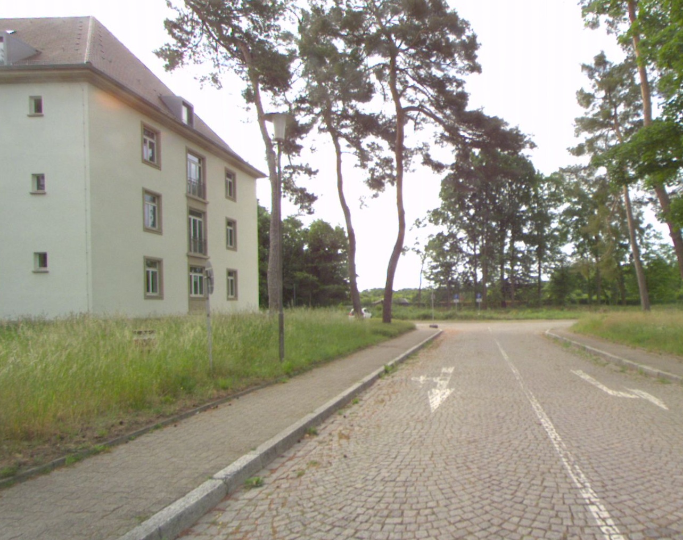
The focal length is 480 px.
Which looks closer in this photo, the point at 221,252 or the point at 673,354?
the point at 673,354

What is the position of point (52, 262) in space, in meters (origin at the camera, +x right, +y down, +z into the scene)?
(-12.25, -0.13, 25.43)

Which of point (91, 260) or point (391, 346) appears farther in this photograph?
point (91, 260)

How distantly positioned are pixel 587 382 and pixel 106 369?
854 cm

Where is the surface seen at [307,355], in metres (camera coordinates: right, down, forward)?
(-0.72, 2.15, 12.50)

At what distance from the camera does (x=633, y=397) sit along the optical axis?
7.52 m

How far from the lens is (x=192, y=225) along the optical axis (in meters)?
32.9

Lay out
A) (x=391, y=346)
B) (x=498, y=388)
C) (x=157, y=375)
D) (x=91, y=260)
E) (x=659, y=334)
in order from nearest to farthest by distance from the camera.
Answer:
(x=157, y=375), (x=498, y=388), (x=659, y=334), (x=391, y=346), (x=91, y=260)

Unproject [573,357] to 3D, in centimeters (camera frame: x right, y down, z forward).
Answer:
(724, 272, 1383)

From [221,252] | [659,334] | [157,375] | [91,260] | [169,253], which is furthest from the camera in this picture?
[221,252]

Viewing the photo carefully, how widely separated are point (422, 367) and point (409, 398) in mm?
4131

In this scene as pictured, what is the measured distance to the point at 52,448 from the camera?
5.69 metres

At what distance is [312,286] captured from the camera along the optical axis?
8329 centimetres

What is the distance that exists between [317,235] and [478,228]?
26.0 m

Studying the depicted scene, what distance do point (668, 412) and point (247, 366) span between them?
7861 mm

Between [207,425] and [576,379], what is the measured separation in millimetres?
7308

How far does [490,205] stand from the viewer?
77078 mm

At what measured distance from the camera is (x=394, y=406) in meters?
8.04

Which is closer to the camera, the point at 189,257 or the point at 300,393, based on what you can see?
the point at 300,393

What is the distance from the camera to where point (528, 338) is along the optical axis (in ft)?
72.5

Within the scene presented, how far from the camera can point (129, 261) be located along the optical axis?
89.3 ft

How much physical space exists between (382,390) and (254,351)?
2.96m

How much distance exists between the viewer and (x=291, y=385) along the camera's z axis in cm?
1011
